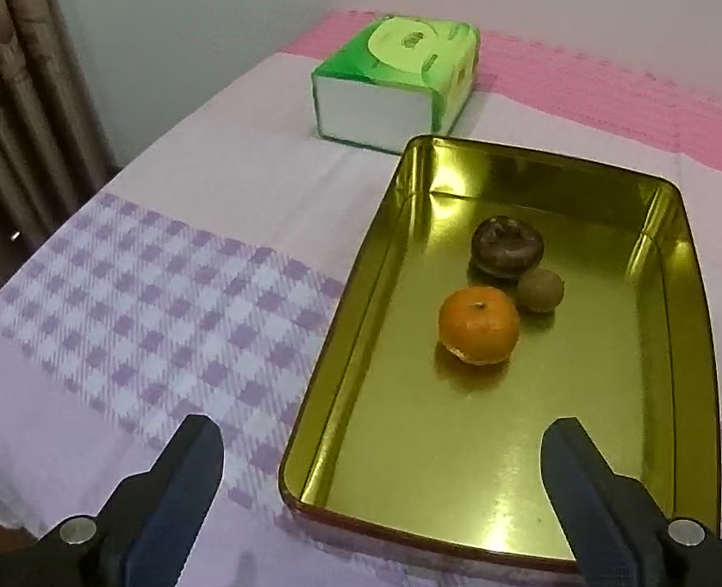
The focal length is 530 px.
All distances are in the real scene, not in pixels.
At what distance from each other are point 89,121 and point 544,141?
1008 millimetres

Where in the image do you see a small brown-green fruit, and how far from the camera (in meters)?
(542, 291), 0.277 meters

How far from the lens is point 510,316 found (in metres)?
0.255

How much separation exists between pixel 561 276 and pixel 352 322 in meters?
0.135

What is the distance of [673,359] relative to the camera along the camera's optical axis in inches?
10.18

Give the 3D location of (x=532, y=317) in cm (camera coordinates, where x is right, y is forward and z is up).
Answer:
(9.7, 28.8, -1.4)

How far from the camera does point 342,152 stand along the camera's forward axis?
39.5cm

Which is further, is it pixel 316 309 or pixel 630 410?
pixel 316 309

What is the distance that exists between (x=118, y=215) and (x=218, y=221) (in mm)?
86

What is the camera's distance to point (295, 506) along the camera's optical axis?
186mm

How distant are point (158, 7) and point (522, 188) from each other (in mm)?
712

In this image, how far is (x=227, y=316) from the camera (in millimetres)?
299

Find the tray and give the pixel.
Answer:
(693, 354)

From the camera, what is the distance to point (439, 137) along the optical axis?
0.320 meters

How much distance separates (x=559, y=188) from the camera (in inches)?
12.66

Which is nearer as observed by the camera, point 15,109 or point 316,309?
point 316,309

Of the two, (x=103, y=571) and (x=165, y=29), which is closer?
(x=103, y=571)

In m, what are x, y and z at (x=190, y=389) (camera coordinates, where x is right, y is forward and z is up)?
(-0.091, 0.270, -0.051)

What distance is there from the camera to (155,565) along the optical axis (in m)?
0.076

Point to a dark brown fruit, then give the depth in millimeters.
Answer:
(505,246), 295 millimeters

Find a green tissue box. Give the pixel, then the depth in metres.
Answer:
(397, 78), 0.348 metres
